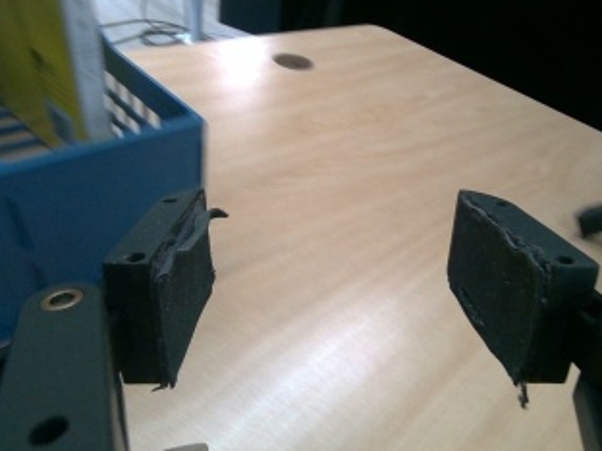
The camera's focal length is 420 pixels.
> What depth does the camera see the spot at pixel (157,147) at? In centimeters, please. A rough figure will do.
18cm
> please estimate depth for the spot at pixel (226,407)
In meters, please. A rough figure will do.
0.18m
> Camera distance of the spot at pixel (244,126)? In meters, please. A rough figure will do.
0.37m
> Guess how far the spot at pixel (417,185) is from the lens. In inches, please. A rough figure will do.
13in
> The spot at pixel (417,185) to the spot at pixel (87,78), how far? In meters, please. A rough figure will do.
0.25m
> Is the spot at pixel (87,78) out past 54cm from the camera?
no
